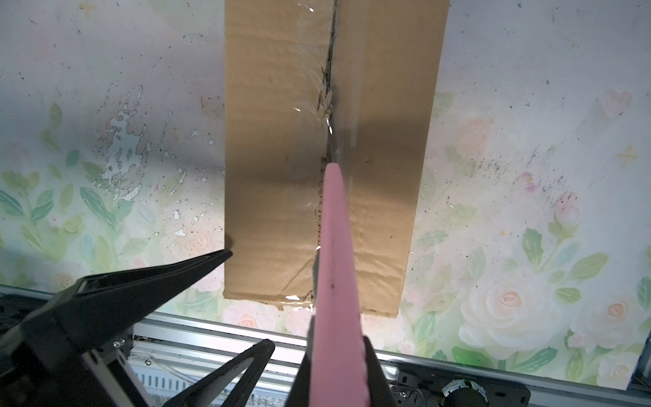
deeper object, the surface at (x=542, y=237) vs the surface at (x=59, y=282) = surface at (x=59, y=282)
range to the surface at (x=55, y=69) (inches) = 13.1
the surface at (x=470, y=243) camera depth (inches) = 12.7
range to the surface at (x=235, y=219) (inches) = 6.6
